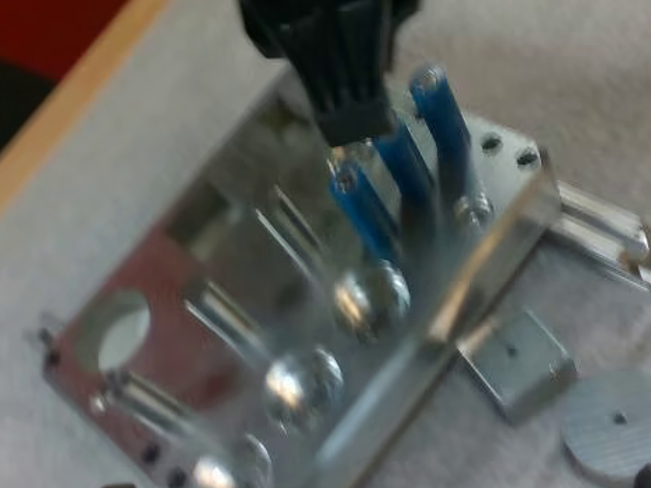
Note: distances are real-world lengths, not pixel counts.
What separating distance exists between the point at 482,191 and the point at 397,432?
13.0 centimetres

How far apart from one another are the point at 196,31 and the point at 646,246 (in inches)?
15.79

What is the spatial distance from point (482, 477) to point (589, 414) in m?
0.064

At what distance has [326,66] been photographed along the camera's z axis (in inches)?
8.97

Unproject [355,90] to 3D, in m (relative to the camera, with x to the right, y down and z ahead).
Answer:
(0.008, -0.040, 0.224)

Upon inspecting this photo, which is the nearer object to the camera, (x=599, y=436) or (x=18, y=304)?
(x=599, y=436)

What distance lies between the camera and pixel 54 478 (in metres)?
0.511

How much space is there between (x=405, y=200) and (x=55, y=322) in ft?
0.828

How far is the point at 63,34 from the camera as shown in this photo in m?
1.042

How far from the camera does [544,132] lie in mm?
493

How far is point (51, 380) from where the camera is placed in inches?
18.67

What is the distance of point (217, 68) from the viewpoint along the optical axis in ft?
2.108

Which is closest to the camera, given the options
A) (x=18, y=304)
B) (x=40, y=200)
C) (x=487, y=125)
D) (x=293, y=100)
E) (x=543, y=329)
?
(x=543, y=329)

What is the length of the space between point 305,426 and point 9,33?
2.506 feet

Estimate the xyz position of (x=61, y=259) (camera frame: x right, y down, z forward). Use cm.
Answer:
(-18.4, 1.1, 60.7)

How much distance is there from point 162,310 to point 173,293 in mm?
11

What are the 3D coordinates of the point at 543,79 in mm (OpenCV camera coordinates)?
(130, -98, 513)

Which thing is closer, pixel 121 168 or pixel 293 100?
pixel 293 100

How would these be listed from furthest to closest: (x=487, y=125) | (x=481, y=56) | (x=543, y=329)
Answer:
(x=481, y=56) → (x=487, y=125) → (x=543, y=329)

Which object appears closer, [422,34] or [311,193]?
[311,193]

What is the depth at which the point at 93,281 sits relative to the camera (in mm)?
582

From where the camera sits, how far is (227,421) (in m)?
0.413

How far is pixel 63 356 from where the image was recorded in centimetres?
47.7
